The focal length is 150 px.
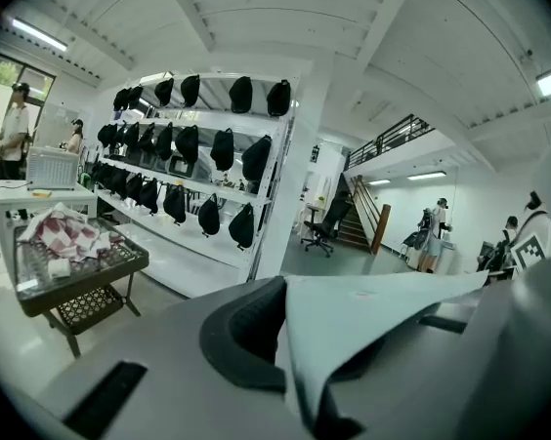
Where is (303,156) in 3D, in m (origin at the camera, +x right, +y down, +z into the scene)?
(0.254, -0.583, 1.265)

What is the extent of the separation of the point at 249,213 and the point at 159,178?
0.75 meters

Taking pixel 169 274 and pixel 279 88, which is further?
pixel 169 274

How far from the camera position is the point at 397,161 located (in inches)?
110.71

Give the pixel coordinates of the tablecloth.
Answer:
(368, 317)

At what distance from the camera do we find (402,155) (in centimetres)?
260.0

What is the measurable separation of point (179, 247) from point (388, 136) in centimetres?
574.3

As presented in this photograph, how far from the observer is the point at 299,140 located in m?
1.23

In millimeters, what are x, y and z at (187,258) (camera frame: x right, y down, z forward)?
(-974, 431, 1499)

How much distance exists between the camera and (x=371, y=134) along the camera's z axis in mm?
5246

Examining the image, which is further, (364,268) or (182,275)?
(364,268)

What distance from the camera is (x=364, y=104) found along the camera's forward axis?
170.91 inches

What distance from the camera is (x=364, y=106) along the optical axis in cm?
446.0

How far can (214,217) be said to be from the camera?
2.810 feet

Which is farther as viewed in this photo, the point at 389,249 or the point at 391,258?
the point at 389,249

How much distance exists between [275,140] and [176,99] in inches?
54.57

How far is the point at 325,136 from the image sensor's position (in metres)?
6.31

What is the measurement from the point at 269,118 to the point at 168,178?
108.2 centimetres
